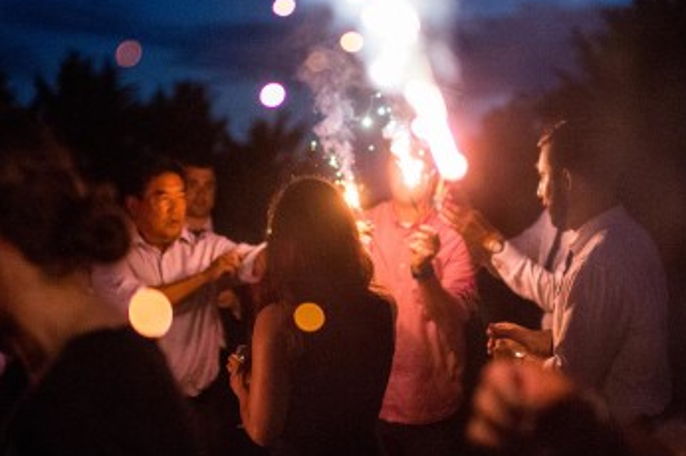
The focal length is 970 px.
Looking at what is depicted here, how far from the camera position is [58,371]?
6.54 feet

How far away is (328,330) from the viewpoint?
13.5ft

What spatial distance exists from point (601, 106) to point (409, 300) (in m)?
19.1

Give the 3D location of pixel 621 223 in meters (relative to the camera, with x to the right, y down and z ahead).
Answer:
(1.36, -0.02, 4.71)

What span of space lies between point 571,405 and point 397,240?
4.39 m

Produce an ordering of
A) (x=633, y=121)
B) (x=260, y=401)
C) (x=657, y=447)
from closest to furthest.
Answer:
(x=657, y=447) → (x=260, y=401) → (x=633, y=121)

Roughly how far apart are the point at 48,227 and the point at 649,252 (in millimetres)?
3297

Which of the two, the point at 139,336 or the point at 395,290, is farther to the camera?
the point at 395,290

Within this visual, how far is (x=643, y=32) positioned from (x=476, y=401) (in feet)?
75.1

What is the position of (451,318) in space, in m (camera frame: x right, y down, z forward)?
(0.65, 0.54, 5.83)

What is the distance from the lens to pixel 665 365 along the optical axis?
4.60 m

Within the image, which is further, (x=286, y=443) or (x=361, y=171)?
(x=361, y=171)

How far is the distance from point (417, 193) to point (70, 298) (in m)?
4.26

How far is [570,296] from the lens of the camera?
15.2ft

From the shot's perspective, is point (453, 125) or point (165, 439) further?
point (453, 125)

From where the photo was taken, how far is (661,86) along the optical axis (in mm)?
18741

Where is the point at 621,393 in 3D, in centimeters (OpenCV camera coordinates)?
(131, 78, 458)

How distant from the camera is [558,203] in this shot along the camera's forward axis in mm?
4984

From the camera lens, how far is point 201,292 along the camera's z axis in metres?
6.51

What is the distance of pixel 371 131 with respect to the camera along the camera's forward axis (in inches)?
265

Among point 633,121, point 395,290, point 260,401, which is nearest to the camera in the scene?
point 260,401

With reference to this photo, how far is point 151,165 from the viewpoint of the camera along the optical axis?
22.3 feet

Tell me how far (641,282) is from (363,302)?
1360 mm
